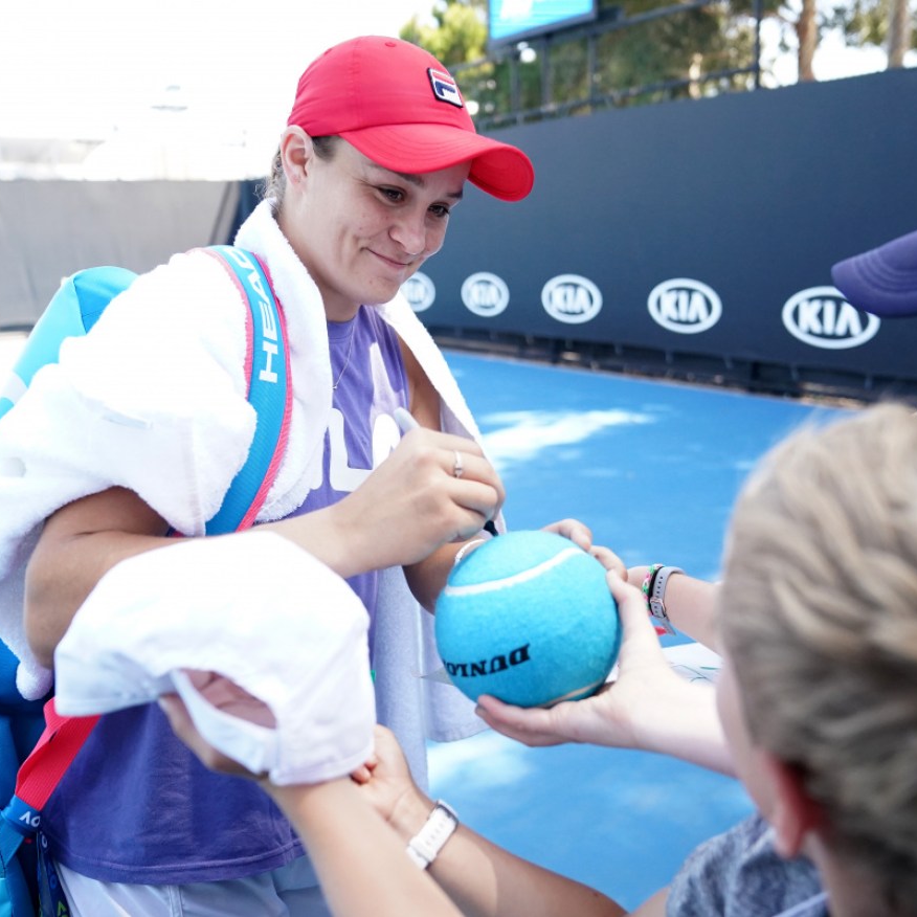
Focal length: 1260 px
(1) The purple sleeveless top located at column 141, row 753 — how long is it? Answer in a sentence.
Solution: The estimate for the length of the purple sleeveless top located at column 141, row 753 is 0.58 metres.
